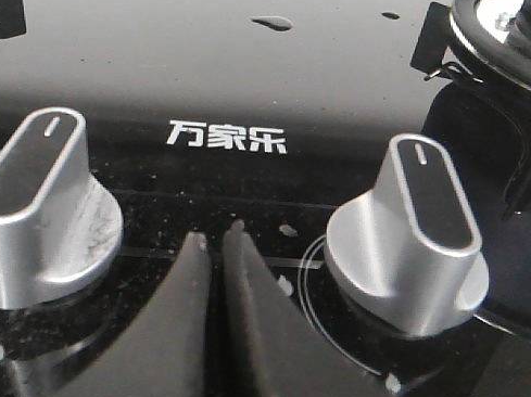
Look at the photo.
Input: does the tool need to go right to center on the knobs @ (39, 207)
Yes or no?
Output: No
